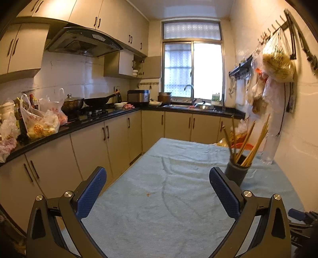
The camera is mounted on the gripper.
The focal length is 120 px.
Need the farther of the point at (x=182, y=226) and the black counter located at (x=79, y=123) from the camera.
The black counter located at (x=79, y=123)
Tell me the distance from the camera to the holder located at (x=238, y=174).
0.29 metres
Tell which is farther away: the point at (x=98, y=200) or the point at (x=115, y=58).
The point at (x=115, y=58)
Distance, the point at (x=182, y=226) to the holder located at (x=238, y=174)?
0.21 metres
